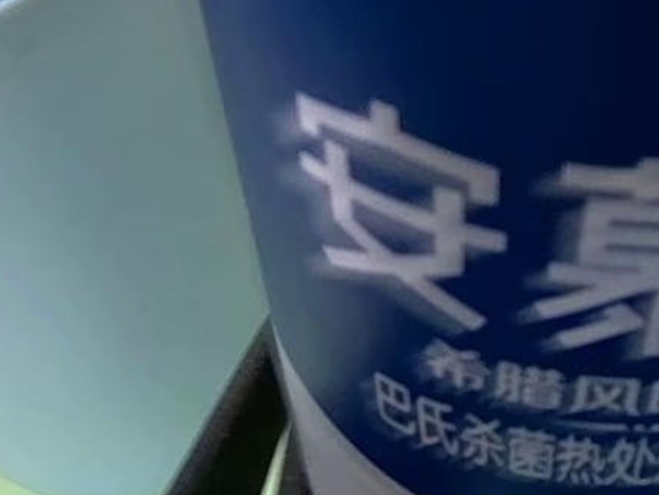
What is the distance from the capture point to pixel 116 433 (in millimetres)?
172

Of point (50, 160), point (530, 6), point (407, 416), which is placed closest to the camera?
point (530, 6)

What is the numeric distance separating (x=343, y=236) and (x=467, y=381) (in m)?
0.013

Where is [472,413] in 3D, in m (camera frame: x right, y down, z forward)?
(0.010, 0.012, 0.070)

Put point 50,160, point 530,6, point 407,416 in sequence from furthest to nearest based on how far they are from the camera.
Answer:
1. point 50,160
2. point 407,416
3. point 530,6

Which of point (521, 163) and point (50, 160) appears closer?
point (521, 163)

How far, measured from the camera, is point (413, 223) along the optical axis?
6.2cm

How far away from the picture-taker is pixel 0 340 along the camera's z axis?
0.149 meters

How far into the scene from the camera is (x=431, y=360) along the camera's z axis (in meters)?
0.069

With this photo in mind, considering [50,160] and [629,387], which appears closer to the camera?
[629,387]

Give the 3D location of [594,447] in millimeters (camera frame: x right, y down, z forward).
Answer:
(19, 14, 69)

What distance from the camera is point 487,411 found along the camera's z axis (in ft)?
0.228

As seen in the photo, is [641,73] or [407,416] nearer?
[641,73]

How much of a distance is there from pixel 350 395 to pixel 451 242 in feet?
0.070

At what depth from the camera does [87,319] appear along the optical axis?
0.150 m

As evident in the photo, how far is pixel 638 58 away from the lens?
50 millimetres

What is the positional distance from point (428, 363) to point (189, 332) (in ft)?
0.325

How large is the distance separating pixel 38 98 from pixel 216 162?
0.033 meters

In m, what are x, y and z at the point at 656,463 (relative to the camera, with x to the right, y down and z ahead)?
(0.024, 0.016, 0.070)

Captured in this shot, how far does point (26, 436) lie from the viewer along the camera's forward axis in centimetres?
17.2

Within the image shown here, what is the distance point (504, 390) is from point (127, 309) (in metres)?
0.096

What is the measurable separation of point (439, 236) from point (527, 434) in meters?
0.018

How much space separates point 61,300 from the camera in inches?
5.76
